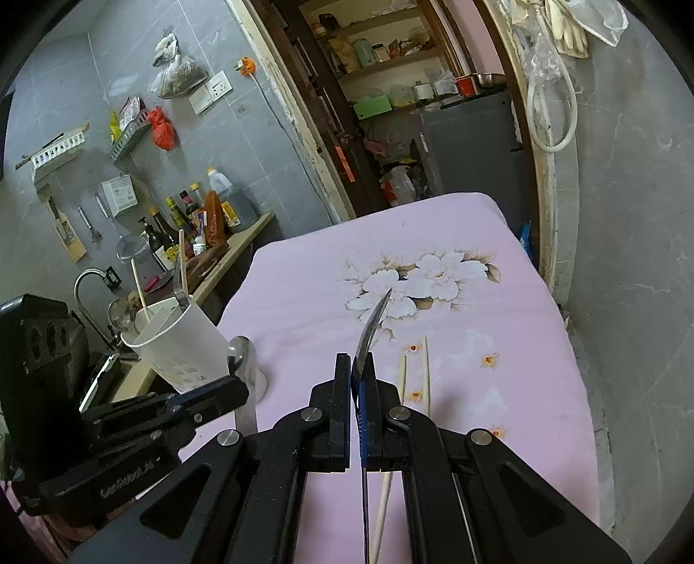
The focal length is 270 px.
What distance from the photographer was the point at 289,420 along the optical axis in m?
0.077

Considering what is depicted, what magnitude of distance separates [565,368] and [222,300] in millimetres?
767

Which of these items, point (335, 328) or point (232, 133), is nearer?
point (335, 328)

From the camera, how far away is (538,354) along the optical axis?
17.6 cm

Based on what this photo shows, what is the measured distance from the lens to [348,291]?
0.354 m

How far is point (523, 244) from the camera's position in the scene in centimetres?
101.9

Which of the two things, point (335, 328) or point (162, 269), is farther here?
point (162, 269)

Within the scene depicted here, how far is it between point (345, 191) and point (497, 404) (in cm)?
81.9

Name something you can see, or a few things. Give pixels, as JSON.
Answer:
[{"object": "spoon", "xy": [373, 326]}]

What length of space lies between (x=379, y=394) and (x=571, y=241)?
1.036 m

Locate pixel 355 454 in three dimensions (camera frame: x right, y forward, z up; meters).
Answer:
(0.005, 0.180, -0.125)

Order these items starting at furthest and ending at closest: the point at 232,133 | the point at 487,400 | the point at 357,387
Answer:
the point at 232,133 → the point at 487,400 → the point at 357,387

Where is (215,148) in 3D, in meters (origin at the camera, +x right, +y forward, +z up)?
(-0.459, 0.742, 0.501)

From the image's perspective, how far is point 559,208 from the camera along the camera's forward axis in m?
0.654

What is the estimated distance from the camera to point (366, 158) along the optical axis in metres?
1.482

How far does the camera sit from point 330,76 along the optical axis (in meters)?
1.194

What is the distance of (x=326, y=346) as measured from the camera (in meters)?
0.288

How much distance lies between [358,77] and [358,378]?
2148mm
